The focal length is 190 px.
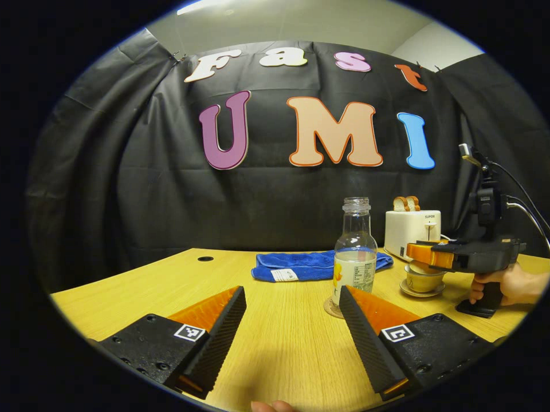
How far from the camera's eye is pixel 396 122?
585 mm

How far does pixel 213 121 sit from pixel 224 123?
0.056 meters

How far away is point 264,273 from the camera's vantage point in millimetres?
401

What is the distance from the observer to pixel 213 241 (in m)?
0.677

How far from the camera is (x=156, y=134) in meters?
0.680

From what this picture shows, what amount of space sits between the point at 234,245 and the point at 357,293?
60.1cm

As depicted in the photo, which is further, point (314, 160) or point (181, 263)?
point (314, 160)

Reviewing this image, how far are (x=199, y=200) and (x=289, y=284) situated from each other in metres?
0.495

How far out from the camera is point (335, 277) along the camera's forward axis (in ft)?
0.750

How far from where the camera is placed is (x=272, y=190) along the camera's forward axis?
25.37 inches

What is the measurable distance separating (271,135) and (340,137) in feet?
0.834

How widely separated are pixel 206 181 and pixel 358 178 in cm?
57.6

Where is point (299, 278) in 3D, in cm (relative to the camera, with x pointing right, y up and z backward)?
(5.2, -18.6, -37.8)

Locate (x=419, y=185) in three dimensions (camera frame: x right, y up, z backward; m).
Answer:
(0.577, 0.100, -0.566)

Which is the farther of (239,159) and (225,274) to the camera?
(239,159)

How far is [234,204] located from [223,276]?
32.3 cm

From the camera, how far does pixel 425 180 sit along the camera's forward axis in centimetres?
56.1

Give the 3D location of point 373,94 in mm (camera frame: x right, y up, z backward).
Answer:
(427, 581, -593)

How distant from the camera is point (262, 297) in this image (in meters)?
0.307

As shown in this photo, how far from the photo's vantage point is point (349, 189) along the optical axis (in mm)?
624
